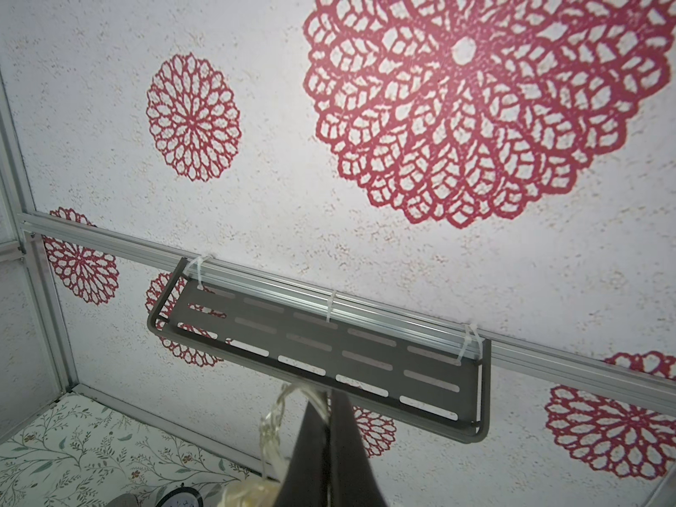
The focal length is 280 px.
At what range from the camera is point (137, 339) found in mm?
640

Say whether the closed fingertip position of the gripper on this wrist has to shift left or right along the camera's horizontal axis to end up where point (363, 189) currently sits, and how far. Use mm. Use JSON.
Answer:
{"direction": "right", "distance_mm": 37}

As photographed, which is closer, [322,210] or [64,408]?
[322,210]

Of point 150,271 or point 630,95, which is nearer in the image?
point 630,95

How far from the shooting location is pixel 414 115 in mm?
351

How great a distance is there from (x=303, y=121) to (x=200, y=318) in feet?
1.095

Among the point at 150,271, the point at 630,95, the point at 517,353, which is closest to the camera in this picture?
the point at 630,95

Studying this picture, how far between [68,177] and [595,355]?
3.034 feet

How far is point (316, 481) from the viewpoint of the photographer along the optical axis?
0.200 ft

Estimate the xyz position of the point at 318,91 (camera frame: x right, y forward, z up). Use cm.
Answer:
(-2.6, 37.0, 20.0)

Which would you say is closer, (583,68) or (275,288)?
(583,68)

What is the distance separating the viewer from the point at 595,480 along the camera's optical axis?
45.6 centimetres

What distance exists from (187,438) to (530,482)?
0.696 m

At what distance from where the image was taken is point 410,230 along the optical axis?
40.2 cm

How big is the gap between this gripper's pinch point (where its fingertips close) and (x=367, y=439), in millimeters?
551

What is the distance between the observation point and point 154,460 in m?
0.599

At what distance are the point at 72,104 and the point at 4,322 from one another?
0.487m

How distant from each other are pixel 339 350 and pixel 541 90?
0.389 metres

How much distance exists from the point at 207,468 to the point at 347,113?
704mm

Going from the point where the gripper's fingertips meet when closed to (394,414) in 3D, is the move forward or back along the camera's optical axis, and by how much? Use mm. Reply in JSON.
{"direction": "forward", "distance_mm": 284}

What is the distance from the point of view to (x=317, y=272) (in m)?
0.464

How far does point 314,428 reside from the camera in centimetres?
7.6

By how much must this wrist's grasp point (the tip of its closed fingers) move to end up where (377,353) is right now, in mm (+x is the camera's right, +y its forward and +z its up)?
(61, 325, -87)

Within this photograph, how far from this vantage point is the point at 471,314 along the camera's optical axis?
421mm

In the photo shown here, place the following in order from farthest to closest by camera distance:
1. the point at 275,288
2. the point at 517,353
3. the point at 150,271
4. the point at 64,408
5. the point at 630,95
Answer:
the point at 64,408, the point at 150,271, the point at 275,288, the point at 517,353, the point at 630,95

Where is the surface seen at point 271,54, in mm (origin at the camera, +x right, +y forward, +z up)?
(-89, 368, 247)

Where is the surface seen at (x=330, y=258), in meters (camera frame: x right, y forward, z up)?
(-0.013, 0.449, -0.007)
